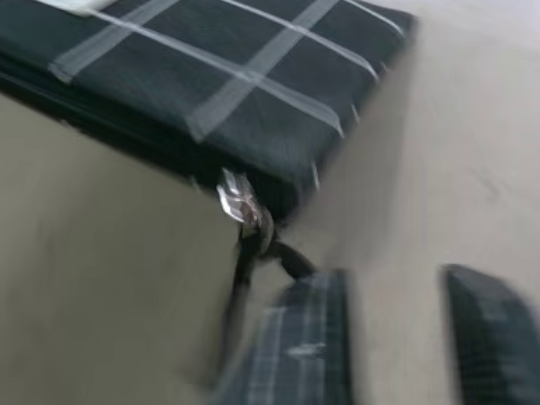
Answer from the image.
Find the distance between the spot at pixel (27, 56) and the camera. Round it. -> 14 cm
For this image, determine the depth of the spot at pixel (210, 106). Round it. -> 13 cm
please estimate depth for the spot at pixel (512, 3)
Round it. -> 21 cm
Quick one: how much further out is the spot at pixel (261, 9) than the spot at pixel (43, 69)? Round it. -> 4 cm
Give an estimate of the distance between the spot at pixel (290, 307) and the spot at pixel (210, 106). Round it. -> 7 cm
